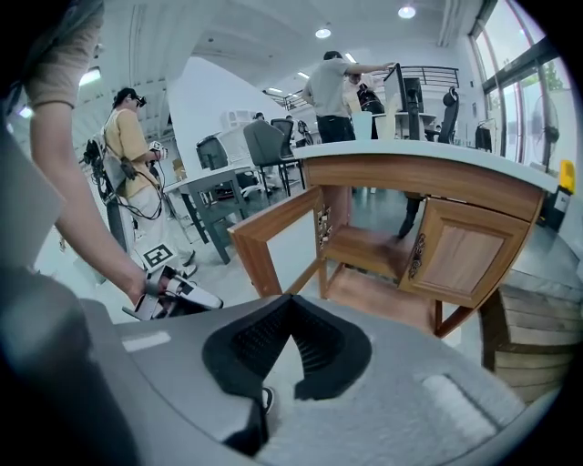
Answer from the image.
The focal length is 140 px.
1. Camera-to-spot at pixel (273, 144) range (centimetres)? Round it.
Maybe 107cm.
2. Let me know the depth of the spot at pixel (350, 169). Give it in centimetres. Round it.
That's 25cm.
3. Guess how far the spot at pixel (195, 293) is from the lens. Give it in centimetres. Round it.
Somewhere near 20cm.
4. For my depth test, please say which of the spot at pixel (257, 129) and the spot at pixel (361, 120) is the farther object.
The more distant is the spot at pixel (257, 129).
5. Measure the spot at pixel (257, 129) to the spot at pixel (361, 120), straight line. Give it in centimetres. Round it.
It comes to 98cm.
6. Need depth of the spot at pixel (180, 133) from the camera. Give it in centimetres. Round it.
About 163cm.
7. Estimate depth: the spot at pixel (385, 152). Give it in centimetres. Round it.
I'd say 19cm.
